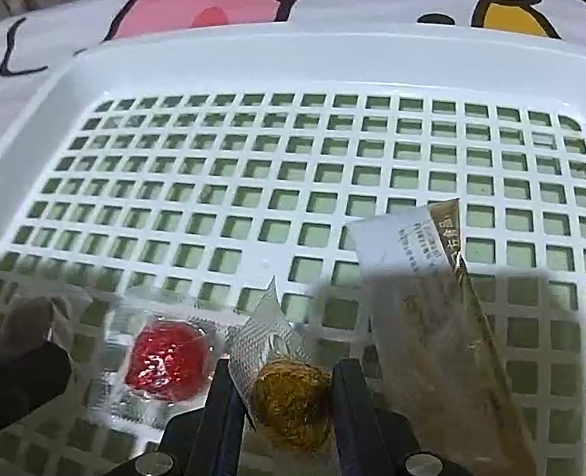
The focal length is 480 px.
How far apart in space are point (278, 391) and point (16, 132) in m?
0.203

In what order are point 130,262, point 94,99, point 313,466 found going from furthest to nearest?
1. point 94,99
2. point 130,262
3. point 313,466

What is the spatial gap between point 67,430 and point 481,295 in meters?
0.152

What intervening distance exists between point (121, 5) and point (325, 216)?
276mm

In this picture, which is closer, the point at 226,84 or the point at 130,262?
the point at 130,262

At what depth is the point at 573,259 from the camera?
0.156 metres

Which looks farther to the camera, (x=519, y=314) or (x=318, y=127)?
(x=318, y=127)

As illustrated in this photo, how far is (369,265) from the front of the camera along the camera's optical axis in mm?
157

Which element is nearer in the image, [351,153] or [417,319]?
[417,319]

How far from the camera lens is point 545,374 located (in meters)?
0.134

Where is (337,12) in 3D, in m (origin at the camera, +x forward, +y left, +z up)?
(0.291, -0.029, 0.148)

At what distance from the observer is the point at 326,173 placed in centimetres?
19.7

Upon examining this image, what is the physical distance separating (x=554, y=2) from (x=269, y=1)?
0.660 ft

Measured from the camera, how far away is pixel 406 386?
0.135 m

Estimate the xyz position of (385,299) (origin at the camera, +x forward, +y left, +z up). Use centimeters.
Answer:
(14.9, -2.9, -1.9)

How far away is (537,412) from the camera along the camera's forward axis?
0.128m

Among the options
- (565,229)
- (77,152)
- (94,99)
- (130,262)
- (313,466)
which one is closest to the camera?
(313,466)

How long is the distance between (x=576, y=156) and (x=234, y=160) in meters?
0.153

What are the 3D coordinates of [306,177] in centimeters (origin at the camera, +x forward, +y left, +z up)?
(19.8, -0.6, 2.5)

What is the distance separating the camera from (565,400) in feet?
0.419

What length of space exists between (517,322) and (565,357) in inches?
0.81

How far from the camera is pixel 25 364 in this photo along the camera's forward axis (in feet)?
0.397

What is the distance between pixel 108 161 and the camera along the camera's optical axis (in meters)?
0.228
